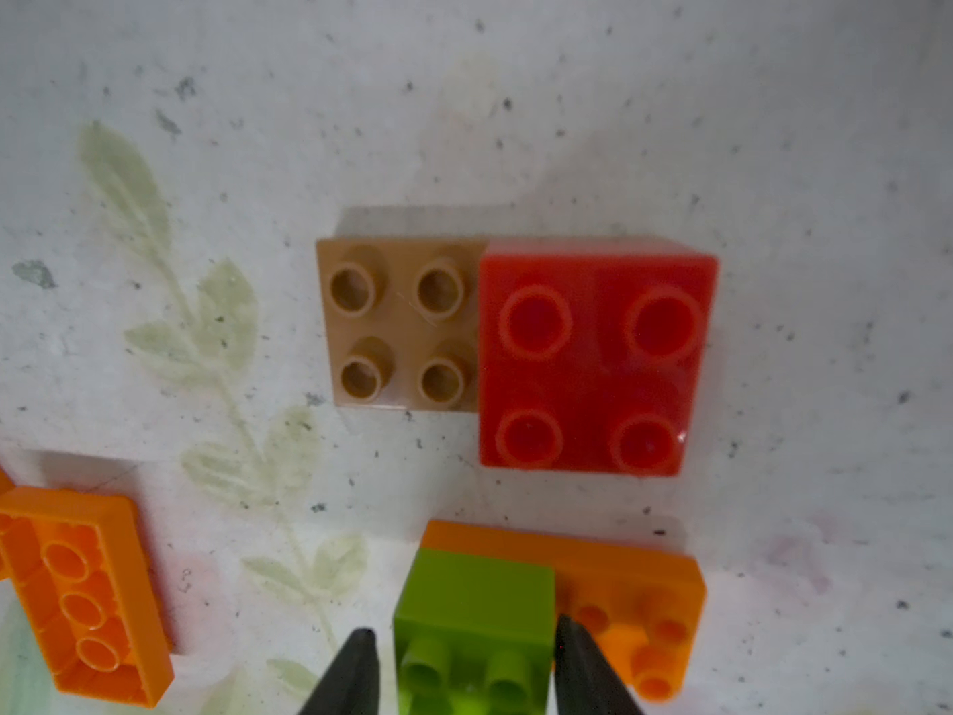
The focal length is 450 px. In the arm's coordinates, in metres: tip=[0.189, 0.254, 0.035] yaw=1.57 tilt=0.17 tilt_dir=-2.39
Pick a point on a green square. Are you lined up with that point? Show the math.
Green square: at (471, 614)
Going straight down, the gripper lands at: (465, 652)
Offset right in the image ≈ 0.001 m
Offset up in the image ≈ 0.010 m
Image right, in the arm's axes = (cos(yaw), sin(yaw)) = (cos(1.57), sin(1.57)) = (0.001, 1.000)
Image up, in the arm's axes = (-sin(yaw), cos(yaw)) = (-1.000, 0.001)
Move = offset right × image right + offset up × image up = 0.001 × (0.001, 1.000) + 0.010 × (-1.000, 0.001) = (-0.010, 0.001) m
New position = tip + move = (0.189, 0.254) + (-0.010, 0.001) = (0.179, 0.255) m
Length of the move = √((-0.010)² + 0.001²) = 0.010 m
Lined up (within 0.02 m)? 0.010 < 0.02, so yes
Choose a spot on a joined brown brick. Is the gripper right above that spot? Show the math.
Joined brown brick: at (395, 321)
Going straight down, the gripper lands at: (465, 652)
Offset right in the image ≈ -0.015 m
Offset up in the image ≈ 0.063 m
Image right, in the arm's axes = (cos(yaw), sin(yaw)) = (cos(1.57), sin(1.57)) = (0.001, 1.000)
Image up, in the arm's axes = (-sin(yaw), cos(yaw)) = (-1.000, 0.001)
Move = offset right × image right + offset up × image up = -0.015 × (0.001, 1.000) + 0.063 × (-1.000, 0.001) = (-0.063, -0.015) m
New position = tip + move = (0.189, 0.254) + (-0.063, -0.015) = (0.126, 0.239) m
Length of the move = √((-0.063)² + (-0.015)²) = 0.065 m
Lined up (within 0.02 m)? 0.065 ≥ 0.02, so no
